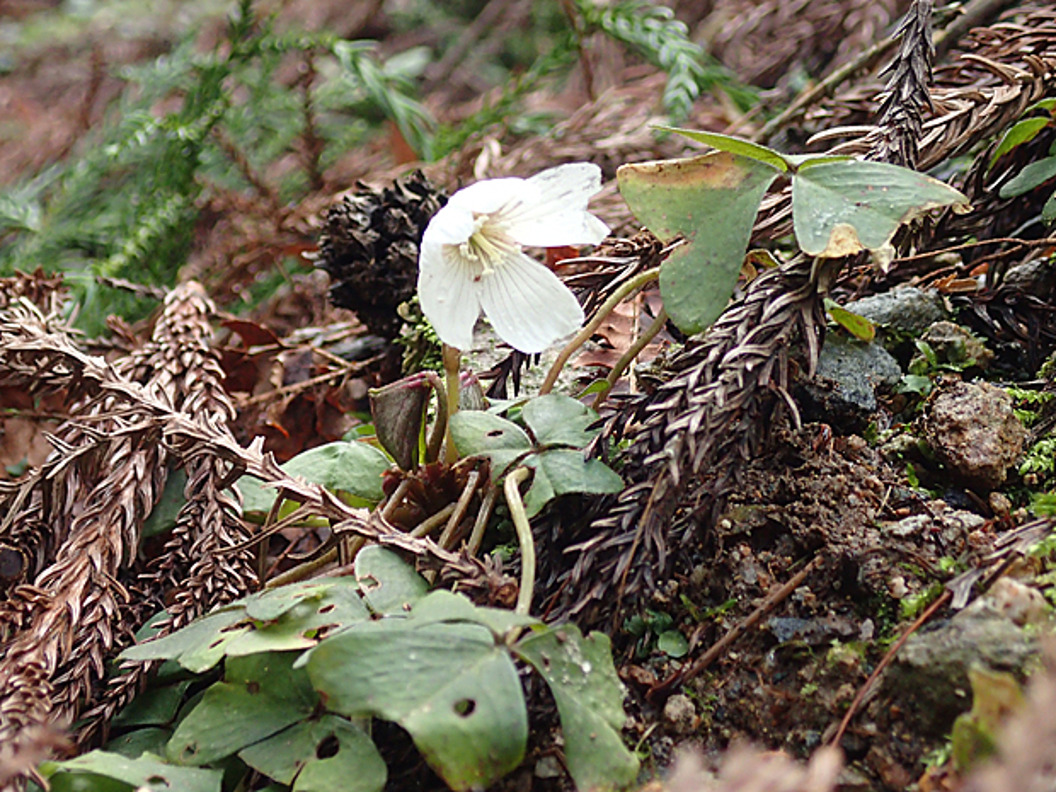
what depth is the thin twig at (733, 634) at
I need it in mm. Around 190mm
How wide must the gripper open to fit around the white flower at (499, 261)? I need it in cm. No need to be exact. Around 4cm
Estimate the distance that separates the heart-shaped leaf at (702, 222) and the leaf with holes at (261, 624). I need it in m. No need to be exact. Around 0.09m
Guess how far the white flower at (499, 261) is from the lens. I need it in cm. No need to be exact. Around 21cm
